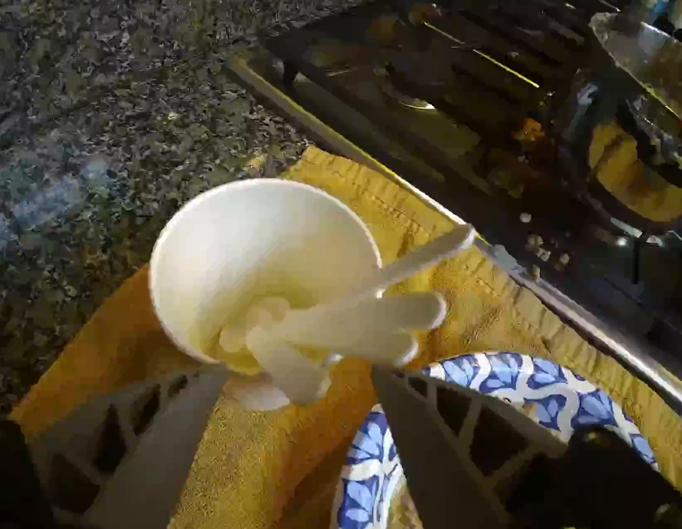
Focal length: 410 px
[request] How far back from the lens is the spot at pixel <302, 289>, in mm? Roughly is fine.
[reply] 211
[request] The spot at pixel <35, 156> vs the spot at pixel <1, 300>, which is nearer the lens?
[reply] spot at pixel <1, 300>
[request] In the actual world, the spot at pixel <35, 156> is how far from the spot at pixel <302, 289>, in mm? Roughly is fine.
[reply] 274
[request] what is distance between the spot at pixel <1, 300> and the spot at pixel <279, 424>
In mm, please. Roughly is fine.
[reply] 202
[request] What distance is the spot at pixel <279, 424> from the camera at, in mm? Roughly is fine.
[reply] 216
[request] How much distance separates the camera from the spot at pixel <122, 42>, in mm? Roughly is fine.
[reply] 331
